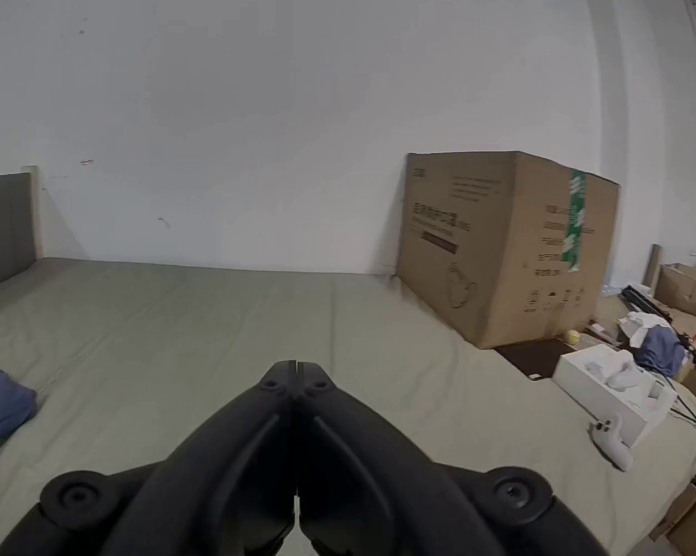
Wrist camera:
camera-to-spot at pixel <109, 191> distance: 906 millimeters
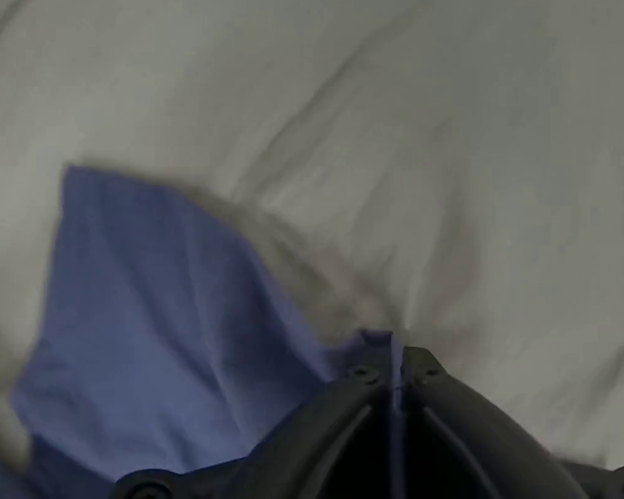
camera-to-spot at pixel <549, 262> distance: 106 millimeters
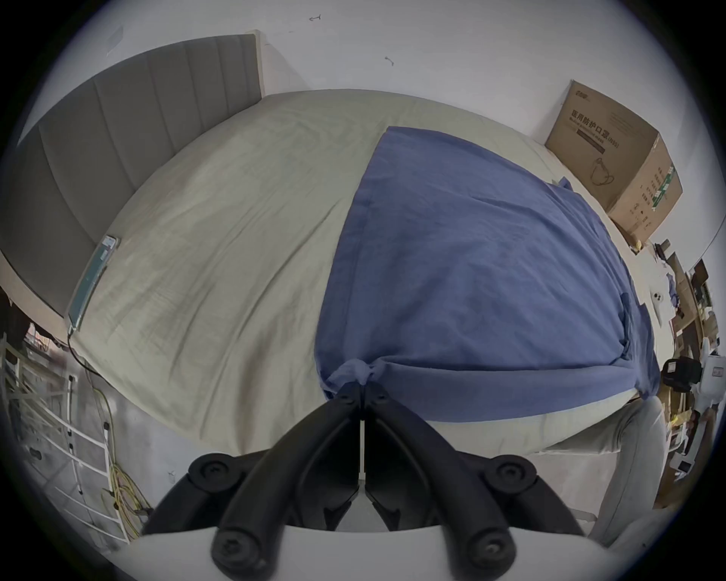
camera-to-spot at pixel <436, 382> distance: 145 millimeters
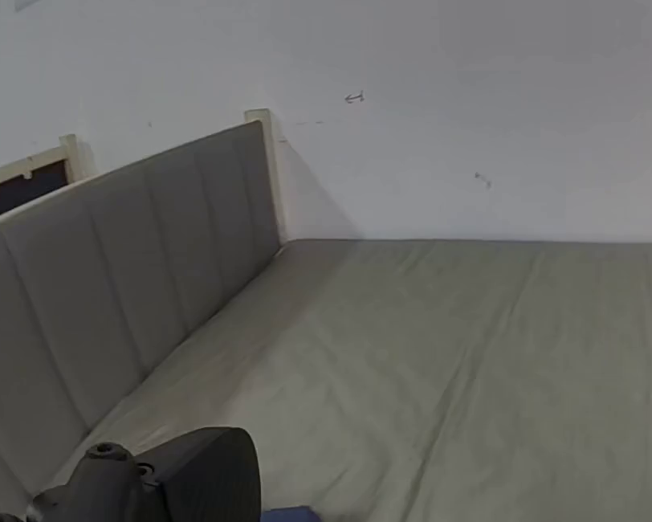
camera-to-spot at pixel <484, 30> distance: 950 millimeters
